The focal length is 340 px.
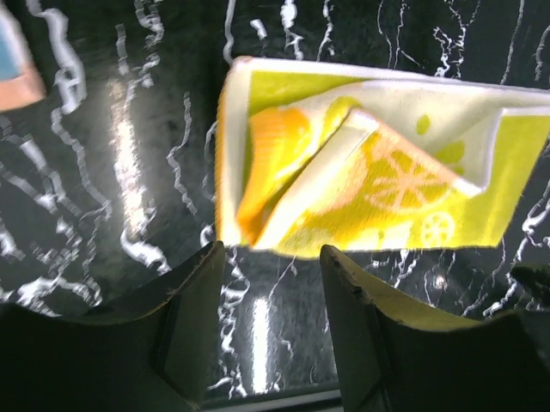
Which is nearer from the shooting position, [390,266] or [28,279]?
[28,279]

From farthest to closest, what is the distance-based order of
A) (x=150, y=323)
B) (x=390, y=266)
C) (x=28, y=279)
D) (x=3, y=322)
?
1. (x=390, y=266)
2. (x=28, y=279)
3. (x=150, y=323)
4. (x=3, y=322)

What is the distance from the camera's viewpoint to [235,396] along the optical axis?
33.1cm

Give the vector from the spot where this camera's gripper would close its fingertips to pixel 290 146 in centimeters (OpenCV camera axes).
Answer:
(1.0, -5.8, 5.5)

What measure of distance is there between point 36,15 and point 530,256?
17.30 inches

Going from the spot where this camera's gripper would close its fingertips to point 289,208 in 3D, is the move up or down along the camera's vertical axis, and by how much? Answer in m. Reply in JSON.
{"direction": "up", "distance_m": 0.020}

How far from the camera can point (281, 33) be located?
7.91 inches

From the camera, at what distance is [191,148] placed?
8.61 inches

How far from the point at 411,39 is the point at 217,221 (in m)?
0.18

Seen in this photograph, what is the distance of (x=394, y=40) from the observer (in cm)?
21.7

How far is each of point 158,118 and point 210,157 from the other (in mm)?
40

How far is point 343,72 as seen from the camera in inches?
8.42

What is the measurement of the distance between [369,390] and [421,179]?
16.6cm

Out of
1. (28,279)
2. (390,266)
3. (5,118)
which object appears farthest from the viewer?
(390,266)

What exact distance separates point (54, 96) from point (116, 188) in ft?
0.21

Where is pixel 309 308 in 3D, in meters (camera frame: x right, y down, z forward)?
(0.030, 0.089, 0.301)

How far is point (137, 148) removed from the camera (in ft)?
0.69

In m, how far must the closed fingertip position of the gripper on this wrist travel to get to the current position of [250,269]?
0.12

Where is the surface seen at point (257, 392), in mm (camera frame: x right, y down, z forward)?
(-19, 185, 335)

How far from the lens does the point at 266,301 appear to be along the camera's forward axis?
0.942 ft

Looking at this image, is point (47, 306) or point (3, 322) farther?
point (47, 306)

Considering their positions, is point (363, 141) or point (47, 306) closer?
point (363, 141)

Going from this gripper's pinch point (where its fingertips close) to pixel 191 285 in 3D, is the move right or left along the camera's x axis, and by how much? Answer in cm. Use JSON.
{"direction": "left", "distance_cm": 2.2}

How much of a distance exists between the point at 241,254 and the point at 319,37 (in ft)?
0.53

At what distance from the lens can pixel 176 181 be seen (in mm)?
226

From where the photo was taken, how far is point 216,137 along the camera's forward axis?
0.22 metres

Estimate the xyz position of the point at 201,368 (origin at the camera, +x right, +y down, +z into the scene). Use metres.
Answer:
(-0.024, 0.052, 0.108)
